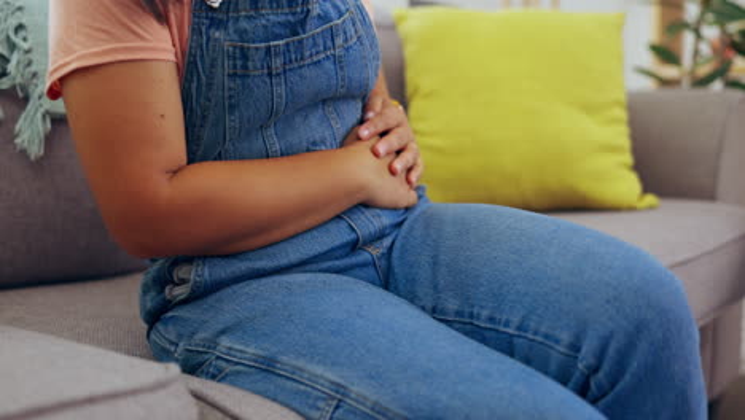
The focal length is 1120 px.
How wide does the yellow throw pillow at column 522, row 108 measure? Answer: Just about 0.38 metres.
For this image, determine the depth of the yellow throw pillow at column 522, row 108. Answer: Estimated at 1.93 metres.
